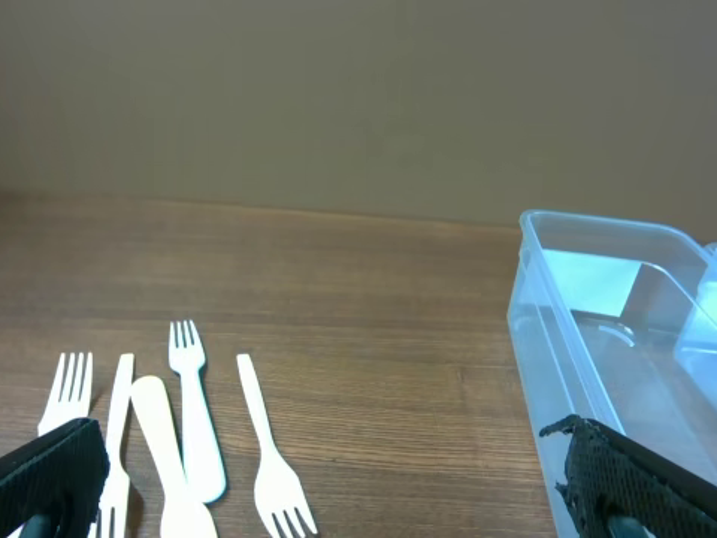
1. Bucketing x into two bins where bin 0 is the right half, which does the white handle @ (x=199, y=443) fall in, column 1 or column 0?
column 1
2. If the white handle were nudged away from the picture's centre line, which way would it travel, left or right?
left
